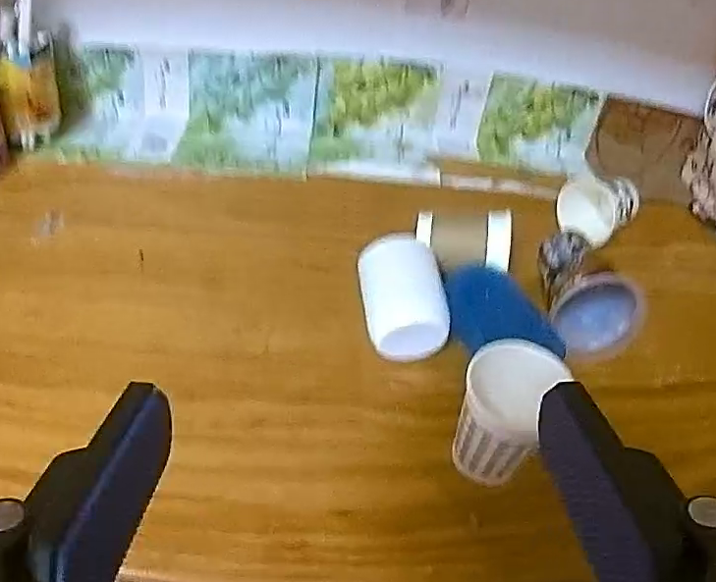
ok so pixel (109, 120) and pixel (83, 272), which one is further away from the camera in this shot pixel (109, 120)
depth from camera for pixel (237, 290)
(in inches) Number only. 20.5
Please compute the straight-line distance between pixel (373, 38) and pixel (109, 120). (in inches) Number only. 13.7
Can you measure pixel (83, 272) to pixel (350, 532), in inches? Number only. 12.9
Camera distance of pixel (33, 251), in inches? Number only. 20.4
